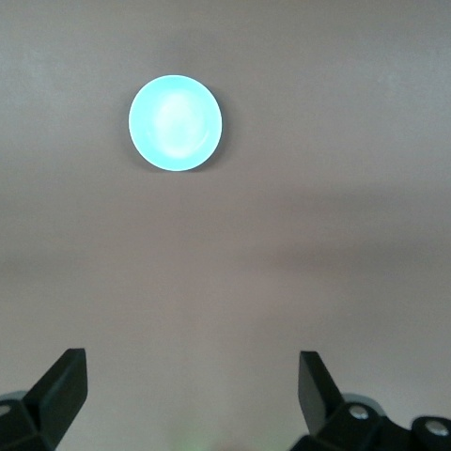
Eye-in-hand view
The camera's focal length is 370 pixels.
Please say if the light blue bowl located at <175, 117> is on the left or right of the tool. That's left.
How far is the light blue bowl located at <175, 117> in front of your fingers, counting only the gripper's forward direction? Still 36.3 cm.
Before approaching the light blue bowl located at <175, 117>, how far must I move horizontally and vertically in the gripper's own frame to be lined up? Move the gripper 4.8 cm to the left and 17.0 cm up.
